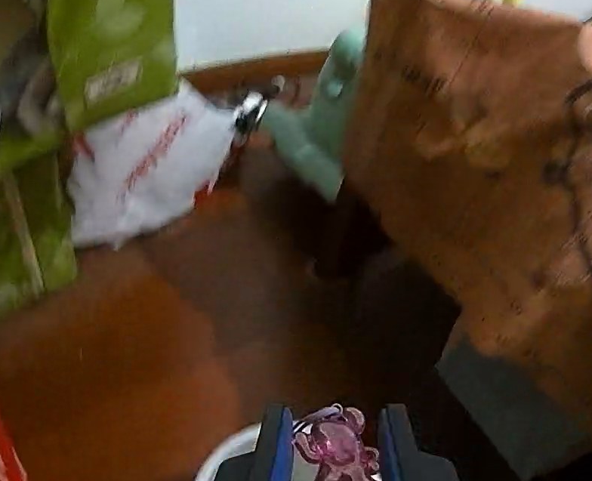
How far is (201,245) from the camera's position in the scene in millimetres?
767

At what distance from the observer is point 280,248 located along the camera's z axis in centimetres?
79.2

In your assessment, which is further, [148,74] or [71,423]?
[71,423]

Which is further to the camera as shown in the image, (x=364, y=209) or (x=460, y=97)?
(x=364, y=209)

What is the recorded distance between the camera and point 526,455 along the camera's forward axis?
556 mm

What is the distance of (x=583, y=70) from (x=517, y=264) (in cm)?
18.1

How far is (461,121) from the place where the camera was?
1.344 feet

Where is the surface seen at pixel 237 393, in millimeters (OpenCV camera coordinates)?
(-83, 207, 606)

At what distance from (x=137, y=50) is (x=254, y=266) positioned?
43.0 centimetres

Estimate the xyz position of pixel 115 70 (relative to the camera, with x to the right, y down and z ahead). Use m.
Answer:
(-0.171, -0.164, 0.396)

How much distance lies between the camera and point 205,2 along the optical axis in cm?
88.2

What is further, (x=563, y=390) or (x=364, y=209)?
(x=364, y=209)

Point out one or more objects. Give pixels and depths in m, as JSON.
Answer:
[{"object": "brown printed bedcover", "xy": [526, 195], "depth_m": 0.360}]

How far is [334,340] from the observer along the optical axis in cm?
69.0

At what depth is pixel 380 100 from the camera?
1.561ft

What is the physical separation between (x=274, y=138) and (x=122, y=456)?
1.848 feet

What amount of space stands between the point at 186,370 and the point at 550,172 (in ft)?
1.69

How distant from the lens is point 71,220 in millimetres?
682
